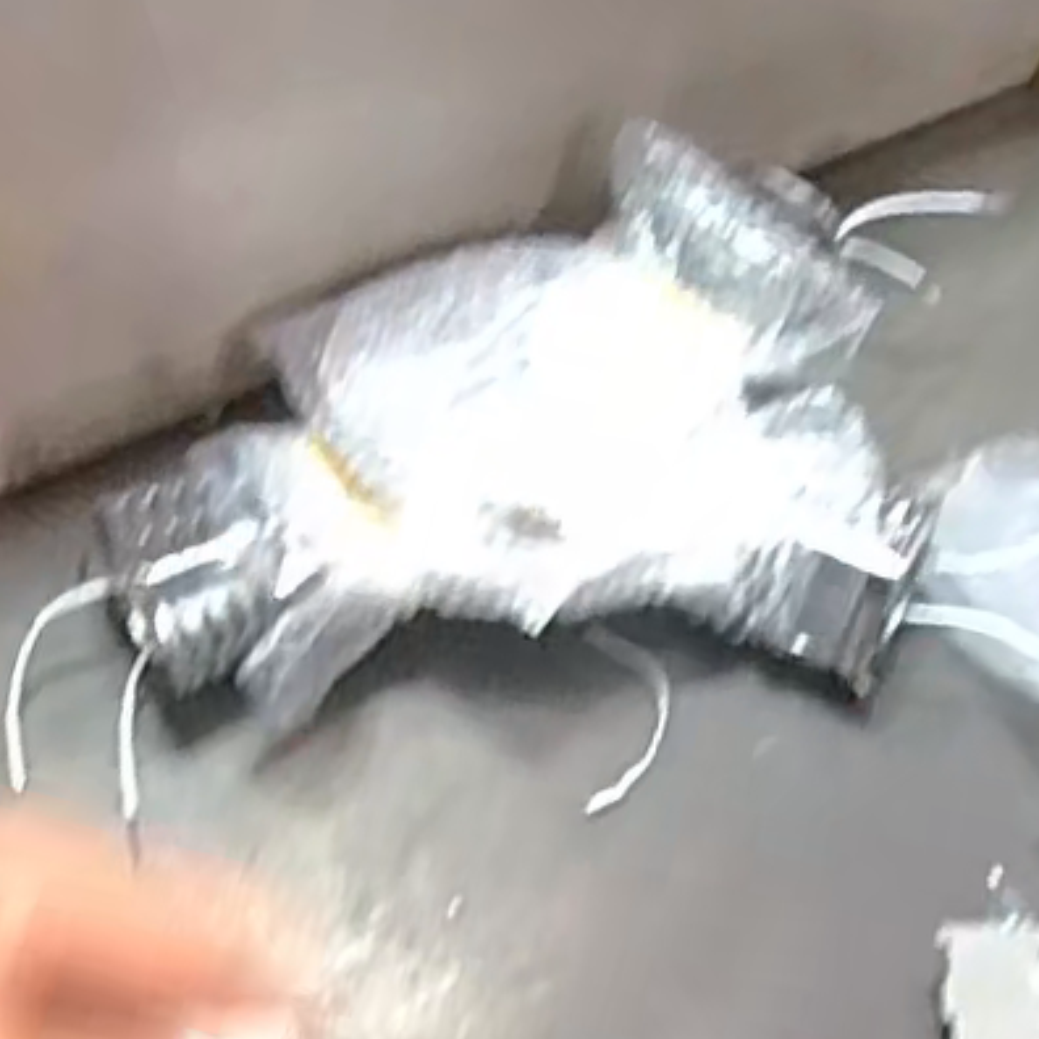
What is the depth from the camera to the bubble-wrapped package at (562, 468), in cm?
45.0
